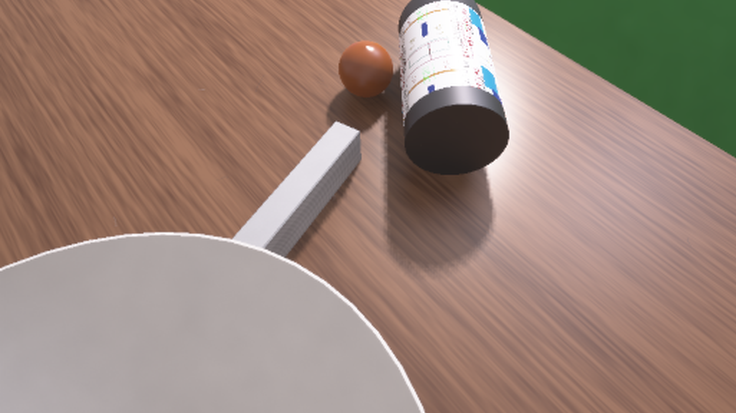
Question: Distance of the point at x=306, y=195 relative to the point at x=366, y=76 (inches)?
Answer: 4.2 inches.

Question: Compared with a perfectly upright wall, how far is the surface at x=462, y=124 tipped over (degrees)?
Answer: 0°.

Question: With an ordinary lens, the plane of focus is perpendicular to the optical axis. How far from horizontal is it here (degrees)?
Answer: 35°.

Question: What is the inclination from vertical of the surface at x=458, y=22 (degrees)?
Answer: 80°.

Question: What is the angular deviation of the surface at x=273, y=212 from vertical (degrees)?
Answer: 90°.

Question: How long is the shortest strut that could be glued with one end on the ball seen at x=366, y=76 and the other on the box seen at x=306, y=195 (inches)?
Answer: 1.7 inches.

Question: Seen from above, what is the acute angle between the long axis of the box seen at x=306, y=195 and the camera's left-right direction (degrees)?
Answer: 60°.

